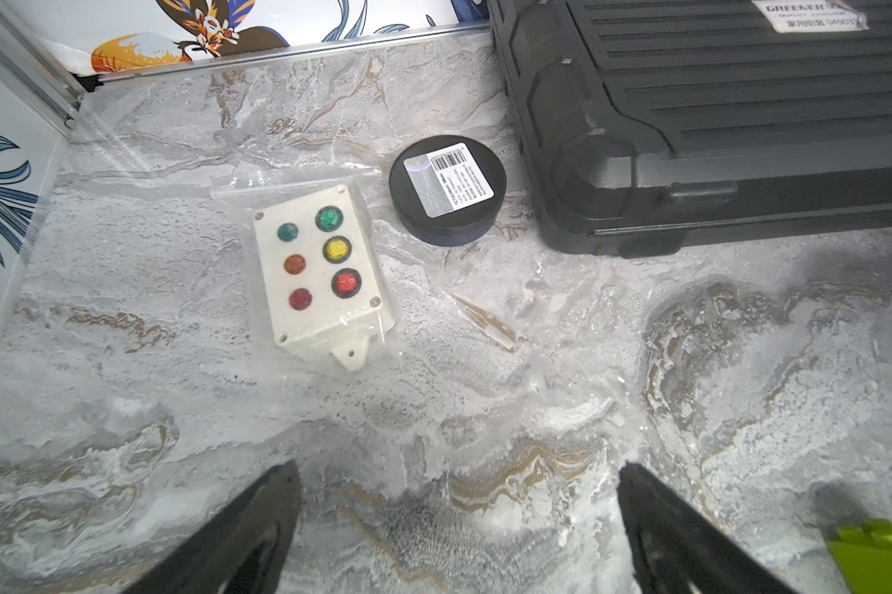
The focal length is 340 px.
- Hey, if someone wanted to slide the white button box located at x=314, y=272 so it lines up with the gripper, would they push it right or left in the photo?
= right
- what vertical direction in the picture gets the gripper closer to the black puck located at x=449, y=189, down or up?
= up
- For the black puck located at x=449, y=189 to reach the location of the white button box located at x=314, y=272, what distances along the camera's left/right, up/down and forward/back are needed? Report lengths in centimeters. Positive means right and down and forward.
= (-7.3, 5.6, -4.9)
